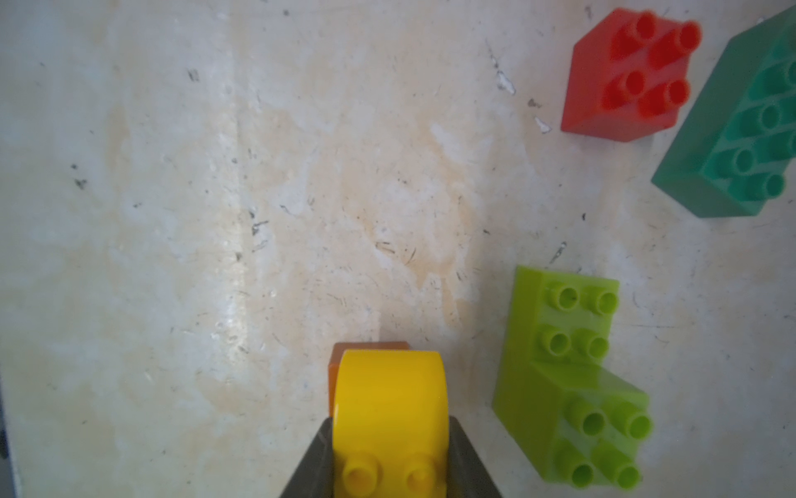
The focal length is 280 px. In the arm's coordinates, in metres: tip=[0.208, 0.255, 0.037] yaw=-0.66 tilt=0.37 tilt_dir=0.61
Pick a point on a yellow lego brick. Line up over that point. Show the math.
Yellow lego brick: pixel (391, 398)
Going straight down, the gripper lands at: (394, 424)
Error right in the picture ≈ -0.003 m
Error up in the picture ≈ 0.019 m
Picture right, in the arm's axes = (cos(yaw), sin(yaw)) = (cos(-0.66), sin(-0.66)) = (0.790, -0.613)
Picture up, in the arm's axes = (-sin(yaw), cos(yaw)) = (0.613, 0.790)
Move = error right * picture right + error up * picture up = -0.003 * (0.790, -0.613) + 0.019 * (0.613, 0.790) = (0.009, 0.017) m
Goal = tip + move = (0.208, 0.255) + (0.009, 0.017) = (0.217, 0.272) m
Length of the move = sqrt(0.009^2 + 0.017^2) = 0.019 m
Already lined up (within 0.02 m)? 0.019 < 0.02, so yes
